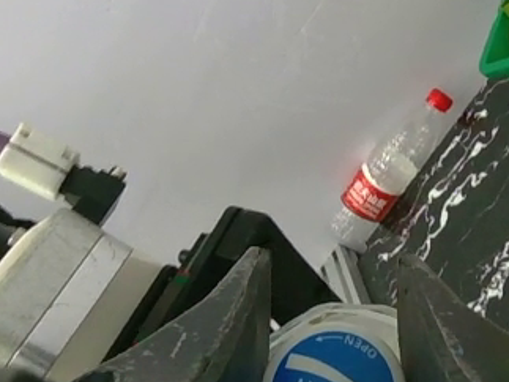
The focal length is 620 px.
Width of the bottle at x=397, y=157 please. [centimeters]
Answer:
6.3
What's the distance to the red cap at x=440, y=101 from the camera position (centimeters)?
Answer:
76.3
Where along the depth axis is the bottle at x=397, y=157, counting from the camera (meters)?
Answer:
0.794
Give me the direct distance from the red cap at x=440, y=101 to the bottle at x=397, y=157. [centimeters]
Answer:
8.9
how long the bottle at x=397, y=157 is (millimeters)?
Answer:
241
